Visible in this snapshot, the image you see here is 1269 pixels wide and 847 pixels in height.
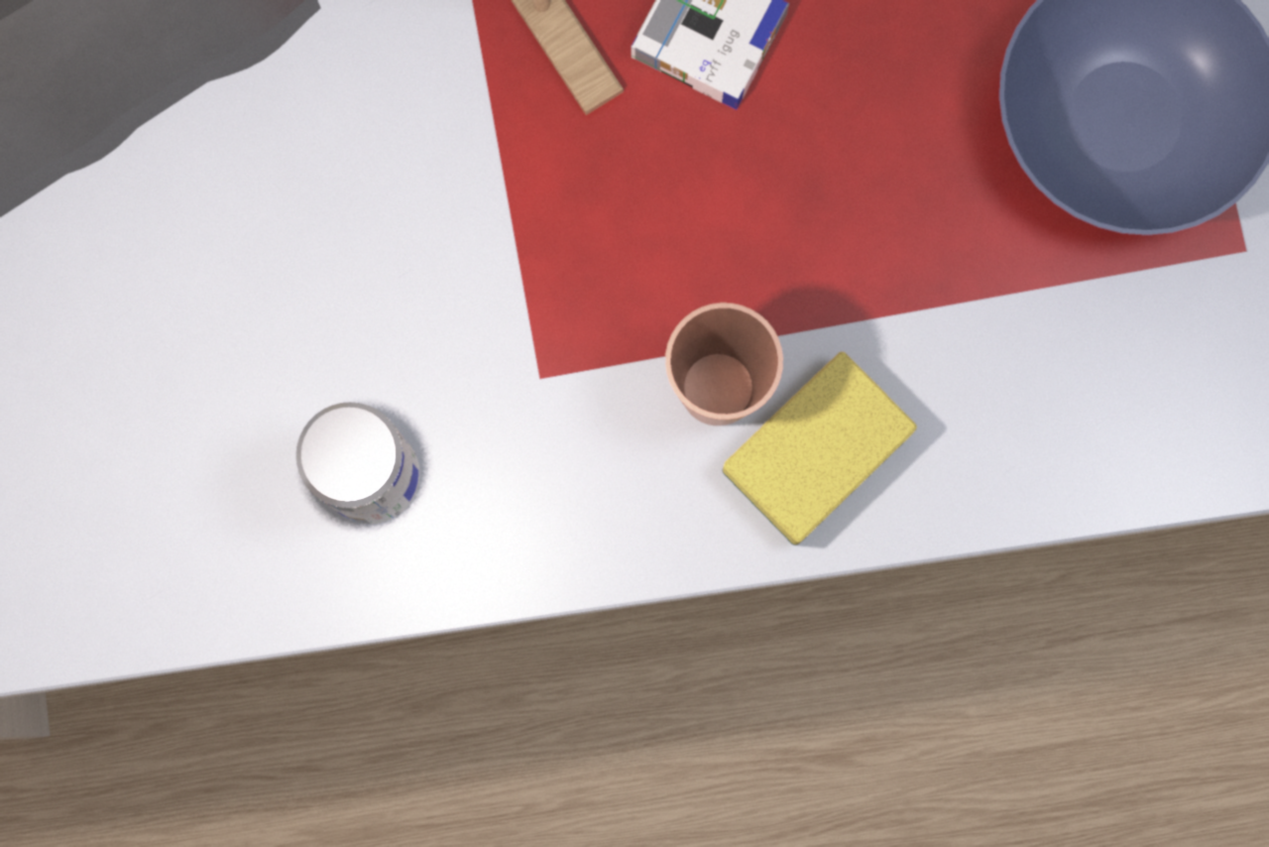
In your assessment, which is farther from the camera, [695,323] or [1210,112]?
[1210,112]

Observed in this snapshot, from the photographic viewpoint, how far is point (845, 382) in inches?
58.26

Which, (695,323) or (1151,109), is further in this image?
(1151,109)

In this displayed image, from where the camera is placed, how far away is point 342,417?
1.389m

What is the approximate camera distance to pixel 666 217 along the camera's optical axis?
5.018ft

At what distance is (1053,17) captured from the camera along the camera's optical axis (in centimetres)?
151.4

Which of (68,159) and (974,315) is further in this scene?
(974,315)

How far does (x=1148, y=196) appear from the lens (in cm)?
151.9

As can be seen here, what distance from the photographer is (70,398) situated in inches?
59.63

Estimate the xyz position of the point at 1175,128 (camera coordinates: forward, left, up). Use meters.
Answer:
(1.533, -0.370, 0.202)

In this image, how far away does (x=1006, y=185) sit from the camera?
60.31 inches

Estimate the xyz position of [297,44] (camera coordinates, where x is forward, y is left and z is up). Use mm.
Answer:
(1548, 233, 262)

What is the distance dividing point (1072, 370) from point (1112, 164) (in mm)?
145

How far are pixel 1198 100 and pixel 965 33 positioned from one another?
0.165m

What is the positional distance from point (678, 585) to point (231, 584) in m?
0.299

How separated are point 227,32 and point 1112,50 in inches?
25.07

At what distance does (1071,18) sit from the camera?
1522mm
